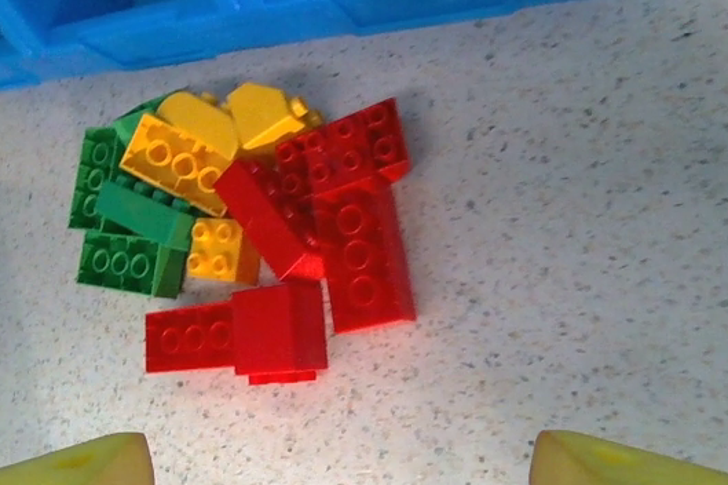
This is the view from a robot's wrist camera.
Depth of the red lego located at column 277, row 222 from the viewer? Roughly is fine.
~24 centimeters.
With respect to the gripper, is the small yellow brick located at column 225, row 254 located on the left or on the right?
Left.
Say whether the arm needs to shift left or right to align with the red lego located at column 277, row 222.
Left.
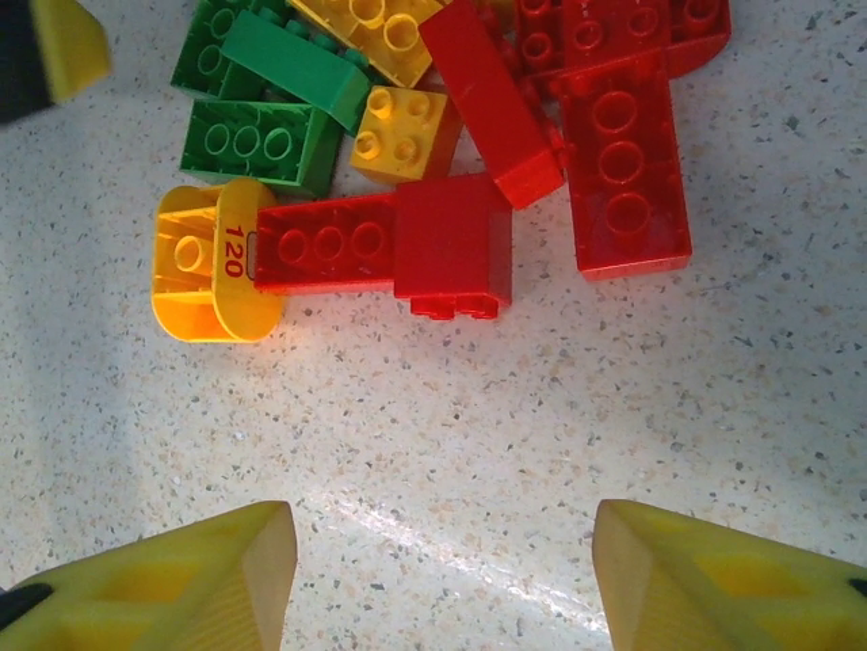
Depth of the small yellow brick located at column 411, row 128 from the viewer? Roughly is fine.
~19 centimeters.
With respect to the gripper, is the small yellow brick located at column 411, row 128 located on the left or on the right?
Left.
